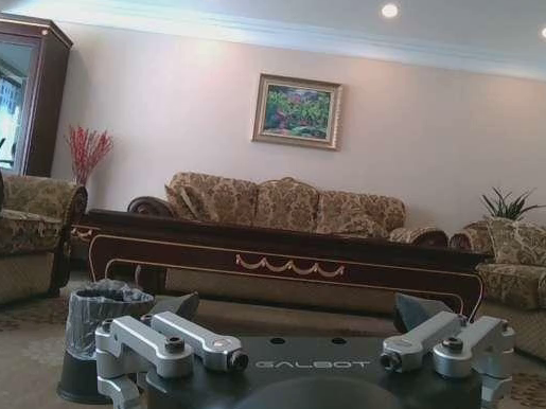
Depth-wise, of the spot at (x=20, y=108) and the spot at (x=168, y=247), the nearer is the spot at (x=168, y=247).
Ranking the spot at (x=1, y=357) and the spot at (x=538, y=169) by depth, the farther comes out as the spot at (x=538, y=169).
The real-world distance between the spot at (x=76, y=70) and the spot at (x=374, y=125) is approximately 2.81 meters.
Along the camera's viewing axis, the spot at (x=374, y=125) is 3.89 meters out.
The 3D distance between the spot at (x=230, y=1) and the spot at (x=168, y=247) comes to 2.79 meters.
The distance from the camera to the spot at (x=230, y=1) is 3.67 meters.
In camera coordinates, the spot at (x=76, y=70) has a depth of 3.83 meters.
